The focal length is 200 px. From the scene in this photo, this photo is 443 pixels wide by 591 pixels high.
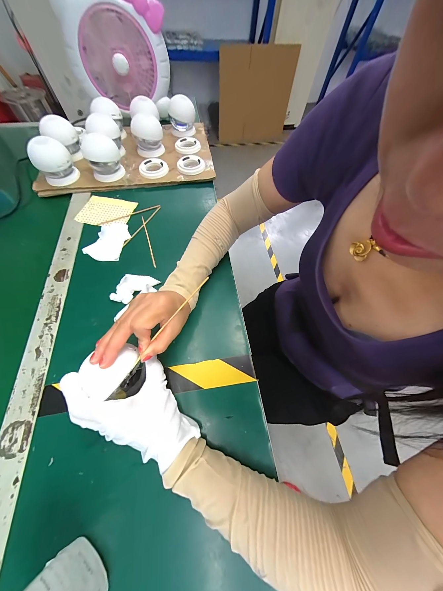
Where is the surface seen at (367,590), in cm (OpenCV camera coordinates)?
(11.1, 22.4, 15.2)

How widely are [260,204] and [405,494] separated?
0.34 m

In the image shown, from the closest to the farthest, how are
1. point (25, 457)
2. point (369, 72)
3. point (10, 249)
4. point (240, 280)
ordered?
1. point (369, 72)
2. point (25, 457)
3. point (10, 249)
4. point (240, 280)

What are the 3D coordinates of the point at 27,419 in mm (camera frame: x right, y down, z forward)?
(-254, 163, 263)

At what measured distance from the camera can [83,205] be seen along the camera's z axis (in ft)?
1.56

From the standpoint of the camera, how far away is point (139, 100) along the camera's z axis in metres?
0.56

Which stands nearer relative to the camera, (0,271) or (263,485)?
(263,485)

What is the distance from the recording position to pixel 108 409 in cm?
21.2

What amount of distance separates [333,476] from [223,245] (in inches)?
42.92

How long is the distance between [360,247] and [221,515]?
0.944ft

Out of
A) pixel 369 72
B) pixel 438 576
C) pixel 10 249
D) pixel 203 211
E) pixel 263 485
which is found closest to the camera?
pixel 438 576

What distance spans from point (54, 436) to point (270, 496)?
269 mm

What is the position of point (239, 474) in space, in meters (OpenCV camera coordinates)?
(0.020, 0.191, 0.215)

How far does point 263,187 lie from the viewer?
296 millimetres

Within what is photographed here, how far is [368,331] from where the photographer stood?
0.22 metres

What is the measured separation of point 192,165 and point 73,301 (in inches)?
17.07

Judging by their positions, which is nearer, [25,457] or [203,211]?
[25,457]

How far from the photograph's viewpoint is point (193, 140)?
0.59 metres

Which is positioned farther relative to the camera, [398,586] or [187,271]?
[187,271]

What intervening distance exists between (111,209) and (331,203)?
45.5 cm

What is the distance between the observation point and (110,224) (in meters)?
0.44

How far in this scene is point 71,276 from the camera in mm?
370

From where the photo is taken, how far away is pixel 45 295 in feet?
1.15
